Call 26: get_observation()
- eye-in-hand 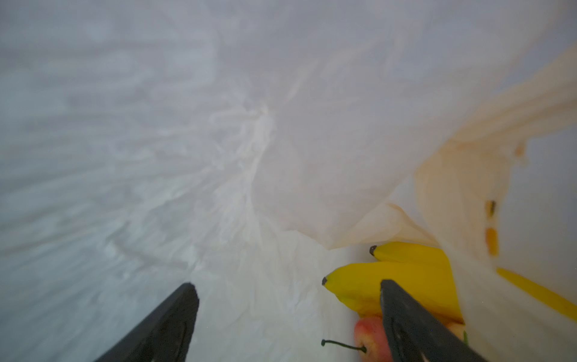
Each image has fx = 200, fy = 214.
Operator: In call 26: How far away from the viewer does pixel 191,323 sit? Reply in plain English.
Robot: Looks like 9.4 cm.
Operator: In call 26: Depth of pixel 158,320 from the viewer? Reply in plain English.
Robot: 7.0 cm.
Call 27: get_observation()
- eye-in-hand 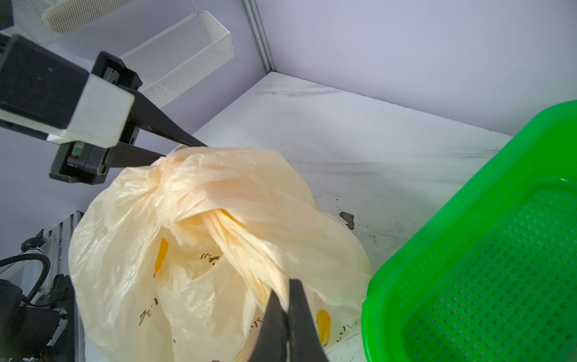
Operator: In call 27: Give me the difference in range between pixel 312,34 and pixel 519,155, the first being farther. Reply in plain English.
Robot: I'd say 30.7 cm.
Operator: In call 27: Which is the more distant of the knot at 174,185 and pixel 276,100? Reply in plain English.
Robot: My answer is pixel 276,100.
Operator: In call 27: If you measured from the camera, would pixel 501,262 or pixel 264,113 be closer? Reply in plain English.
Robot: Pixel 501,262 is the nearer one.
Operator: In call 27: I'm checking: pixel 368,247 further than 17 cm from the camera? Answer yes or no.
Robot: yes
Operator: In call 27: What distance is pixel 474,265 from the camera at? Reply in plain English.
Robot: About 24.6 cm.
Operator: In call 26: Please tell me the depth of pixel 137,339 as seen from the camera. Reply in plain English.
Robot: That's 6.3 cm.
